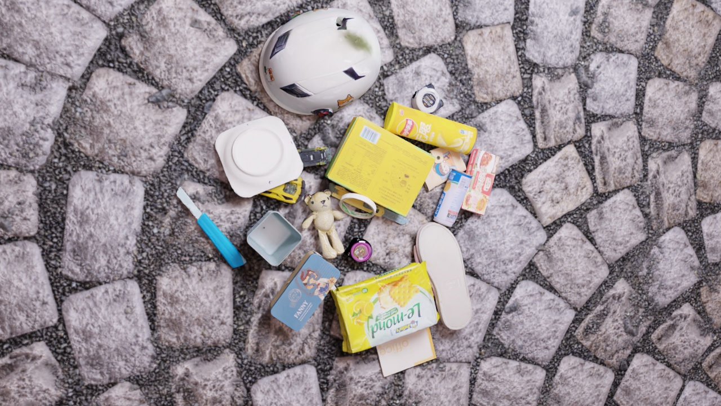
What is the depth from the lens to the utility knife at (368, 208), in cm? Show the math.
Opposite edges: (328, 188), (404, 224)
Physical span across the line of sight ≈ 20.0 cm
Span in pixels = sqrt((404 - 328)^2 + (224 - 188)^2) = 84 px
Focal length ≈ 520 px
Distance = focal length * physical span / span in pixels = 520 * 20.0 / 84 = 123.8 cm
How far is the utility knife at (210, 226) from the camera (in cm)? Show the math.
Opposite edges: (179, 187), (240, 266)
Physical span across the line of sight ≈ 21.7 cm
Span in pixels = sqrt((240 - 179)^2 + (266 - 187)^2) = 100 px
Distance = focal length * physical span / span in pixels = 520 * 21.7 / 100 = 112.8 cm
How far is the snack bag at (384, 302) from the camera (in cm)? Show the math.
Opposite edges: (339, 322), (433, 292)
Physical span across the line of sight ≈ 22.9 cm
Span in pixels = sqrt((433 - 339)^2 + (322 - 292)^2) = 99 px
Distance = focal length * physical span / span in pixels = 520 * 22.9 / 99 = 120.3 cm
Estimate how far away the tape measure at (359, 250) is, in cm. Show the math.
Opposite edges: (349, 243), (371, 256)
Physical span across the line of sight ≈ 5.9 cm
Span in pixels = sqrt((371 - 349)^2 + (256 - 243)^2) = 26 px
Distance = focal length * physical span / span in pixels = 520 * 5.9 / 26 = 118.0 cm
